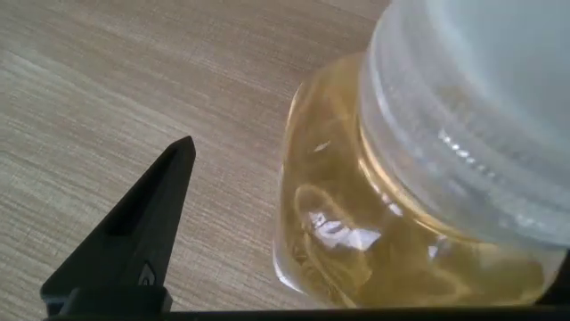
**Question:** What's the depth to the spot at (329,146)? Measure in centimeters.
**Answer:** Approx. 20.6 cm

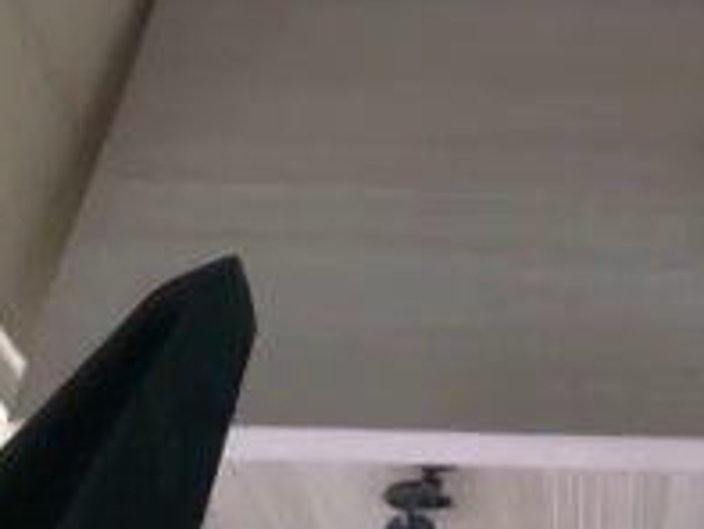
**Question:** What's the depth to the spot at (5,37)? Measure in centimeters.
**Answer:** Approx. 57.2 cm

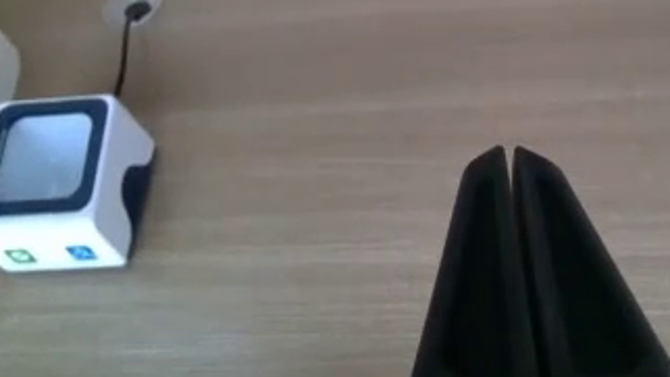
**Question:** What's the depth to the spot at (86,194)? Measure in centimeters.
**Answer:** Approx. 49.5 cm

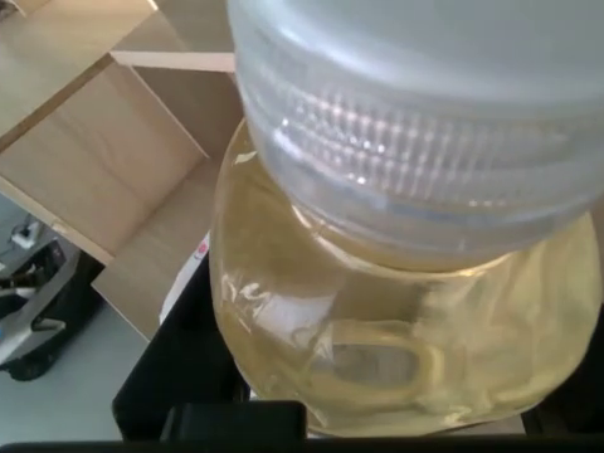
**Question:** What's the depth to the spot at (228,103)? Measure in centimeters.
**Answer:** Approx. 85.5 cm

